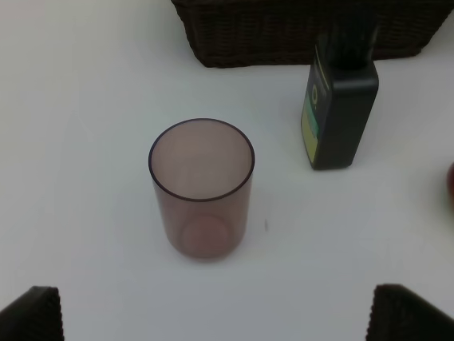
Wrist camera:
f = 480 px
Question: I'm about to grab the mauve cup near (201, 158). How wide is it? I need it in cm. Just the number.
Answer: 6

